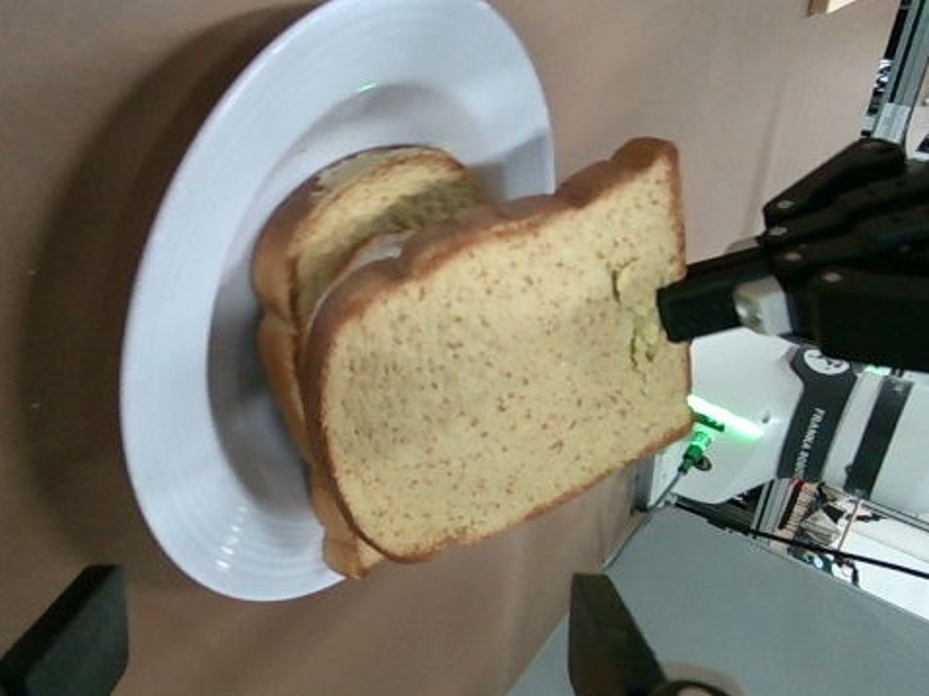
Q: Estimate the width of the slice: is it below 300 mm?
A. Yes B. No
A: A.
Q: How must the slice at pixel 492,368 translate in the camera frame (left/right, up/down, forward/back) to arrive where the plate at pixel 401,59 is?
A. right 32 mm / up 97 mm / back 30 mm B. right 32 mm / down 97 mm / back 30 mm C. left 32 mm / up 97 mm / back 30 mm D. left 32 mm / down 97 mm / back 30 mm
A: C.
